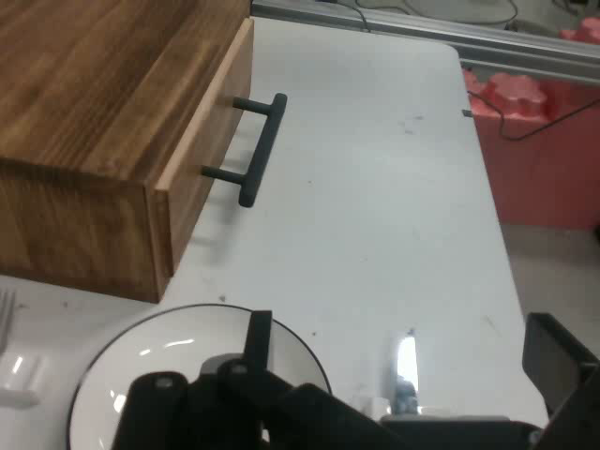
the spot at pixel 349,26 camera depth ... 38.1 inches.
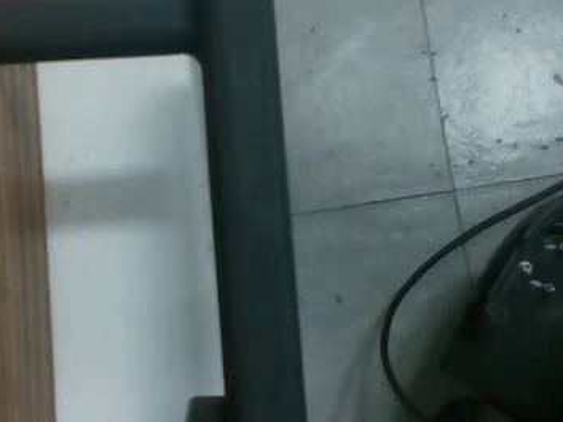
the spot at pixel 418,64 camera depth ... 32.5 inches.
